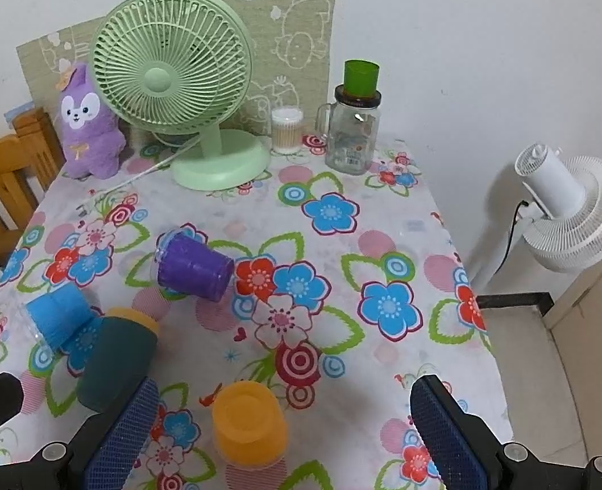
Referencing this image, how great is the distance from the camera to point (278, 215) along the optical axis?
514 millimetres

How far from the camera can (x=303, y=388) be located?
0.340m

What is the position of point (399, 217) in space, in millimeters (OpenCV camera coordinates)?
(151, -44, 524)

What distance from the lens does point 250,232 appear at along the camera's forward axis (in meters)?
0.490

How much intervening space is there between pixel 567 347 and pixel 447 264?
1.153m

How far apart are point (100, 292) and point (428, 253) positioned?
45.8 centimetres

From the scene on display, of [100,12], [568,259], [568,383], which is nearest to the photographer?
[100,12]

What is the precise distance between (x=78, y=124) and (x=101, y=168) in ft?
0.322

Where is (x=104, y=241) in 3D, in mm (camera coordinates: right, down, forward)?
(-297, -11, 473)

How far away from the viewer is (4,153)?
550 mm

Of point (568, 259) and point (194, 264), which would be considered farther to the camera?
point (568, 259)

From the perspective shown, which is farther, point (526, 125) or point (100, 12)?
point (526, 125)

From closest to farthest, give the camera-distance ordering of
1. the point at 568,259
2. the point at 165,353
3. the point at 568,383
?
the point at 165,353, the point at 568,259, the point at 568,383

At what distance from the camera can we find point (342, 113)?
519 millimetres

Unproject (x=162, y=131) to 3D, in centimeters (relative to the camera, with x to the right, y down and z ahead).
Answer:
(-19.8, -17.0, 46.4)

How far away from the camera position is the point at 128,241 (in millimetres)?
474

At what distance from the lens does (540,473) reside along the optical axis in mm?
56

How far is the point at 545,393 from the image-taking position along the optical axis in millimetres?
1031

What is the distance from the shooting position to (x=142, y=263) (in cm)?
44.7

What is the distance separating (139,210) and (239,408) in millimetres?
391

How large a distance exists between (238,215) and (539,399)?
1.290m

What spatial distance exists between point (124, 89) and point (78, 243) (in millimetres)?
249

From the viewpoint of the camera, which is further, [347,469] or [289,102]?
[289,102]
